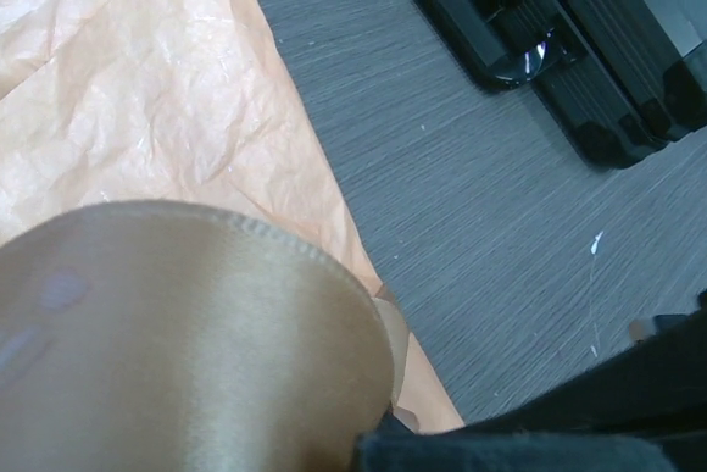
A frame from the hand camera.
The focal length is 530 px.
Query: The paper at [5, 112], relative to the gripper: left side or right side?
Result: Compared with the jaws, the paper at [5, 112] is off to the left.
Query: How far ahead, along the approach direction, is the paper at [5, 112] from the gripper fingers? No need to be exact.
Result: Along the tool axis, the paper at [5, 112] sits beyond the tool tip by 7 cm.
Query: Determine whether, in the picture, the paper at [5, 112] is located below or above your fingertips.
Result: The paper at [5, 112] appears above the fingertips in the picture.
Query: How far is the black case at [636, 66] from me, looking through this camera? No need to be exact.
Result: The black case is at a depth of 36 cm.
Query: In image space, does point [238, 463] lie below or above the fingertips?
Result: In the 2D image, point [238, 463] is below the fingertips.
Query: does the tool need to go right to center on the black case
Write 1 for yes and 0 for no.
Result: 1
